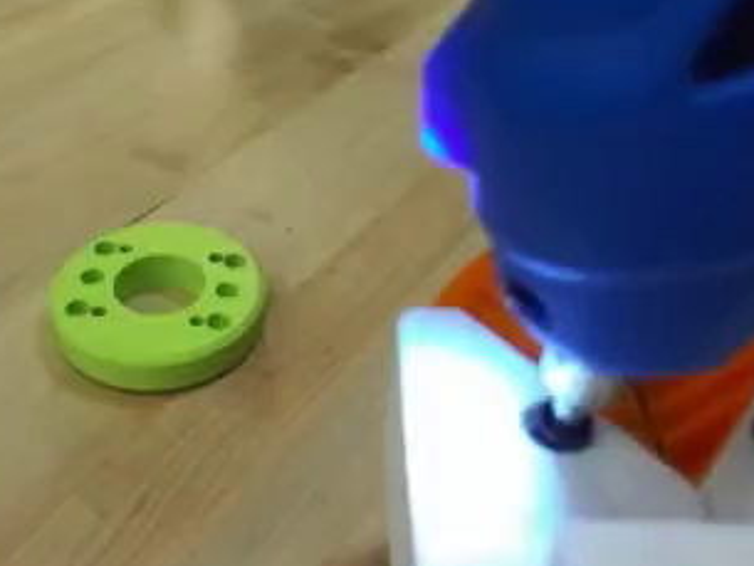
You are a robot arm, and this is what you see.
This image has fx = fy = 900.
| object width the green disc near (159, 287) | 8.7 cm. |
